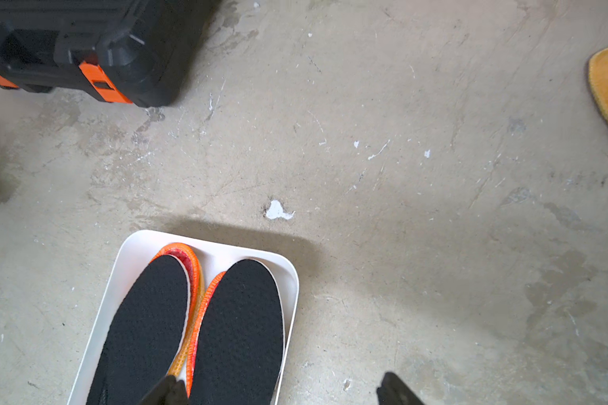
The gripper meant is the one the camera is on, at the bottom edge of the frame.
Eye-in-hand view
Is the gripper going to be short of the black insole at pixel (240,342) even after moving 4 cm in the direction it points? yep
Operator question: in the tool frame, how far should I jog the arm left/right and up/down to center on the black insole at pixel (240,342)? left 3.2 cm / down 8.7 cm
